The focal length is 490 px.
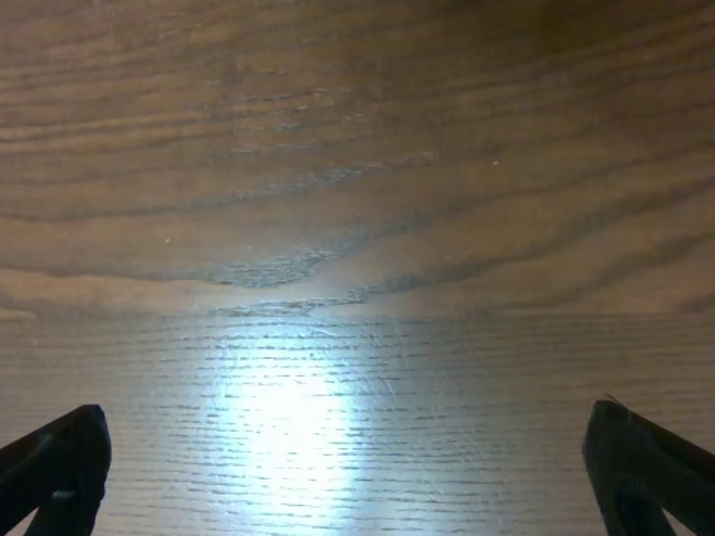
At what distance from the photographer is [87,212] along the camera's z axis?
209 millimetres

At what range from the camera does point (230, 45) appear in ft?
0.61

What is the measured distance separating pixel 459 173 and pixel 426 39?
0.05 metres

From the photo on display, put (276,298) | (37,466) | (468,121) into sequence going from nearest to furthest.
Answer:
(37,466) → (468,121) → (276,298)

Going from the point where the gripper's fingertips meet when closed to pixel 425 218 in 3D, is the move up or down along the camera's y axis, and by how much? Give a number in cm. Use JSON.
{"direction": "up", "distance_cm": 5.4}

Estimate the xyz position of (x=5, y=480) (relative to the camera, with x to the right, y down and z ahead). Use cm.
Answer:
(-5.0, 3.0, 6.6)

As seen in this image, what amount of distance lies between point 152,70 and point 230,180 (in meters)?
0.05

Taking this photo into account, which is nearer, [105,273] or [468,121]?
[468,121]

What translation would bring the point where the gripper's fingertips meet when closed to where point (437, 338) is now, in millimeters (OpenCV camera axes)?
(36, -5, 107)

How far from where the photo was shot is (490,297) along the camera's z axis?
19.5 centimetres

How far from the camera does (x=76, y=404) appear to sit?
234 mm

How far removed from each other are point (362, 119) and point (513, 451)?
15.2 centimetres

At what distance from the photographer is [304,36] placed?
0.18 meters

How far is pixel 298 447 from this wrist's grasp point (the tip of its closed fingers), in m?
0.14

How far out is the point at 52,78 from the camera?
0.20 metres

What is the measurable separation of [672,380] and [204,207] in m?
0.20

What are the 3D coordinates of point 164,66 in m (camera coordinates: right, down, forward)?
(-0.077, -0.081, 0.190)

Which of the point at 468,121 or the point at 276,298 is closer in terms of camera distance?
the point at 468,121

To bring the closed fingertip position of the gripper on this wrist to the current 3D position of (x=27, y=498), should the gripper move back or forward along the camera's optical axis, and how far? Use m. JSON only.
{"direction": "back", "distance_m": 0.024}

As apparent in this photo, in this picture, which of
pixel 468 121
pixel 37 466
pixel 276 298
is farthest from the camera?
pixel 276 298

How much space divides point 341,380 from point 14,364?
0.17 meters

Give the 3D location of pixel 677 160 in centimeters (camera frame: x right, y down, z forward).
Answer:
(11.4, -3.9, 17.5)

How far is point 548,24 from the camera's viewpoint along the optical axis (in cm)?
17.0

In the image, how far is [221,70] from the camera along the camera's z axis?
188 mm

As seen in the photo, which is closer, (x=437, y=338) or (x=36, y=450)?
(x=36, y=450)

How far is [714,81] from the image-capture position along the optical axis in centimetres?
16.8

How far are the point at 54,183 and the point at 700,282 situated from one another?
26.7cm
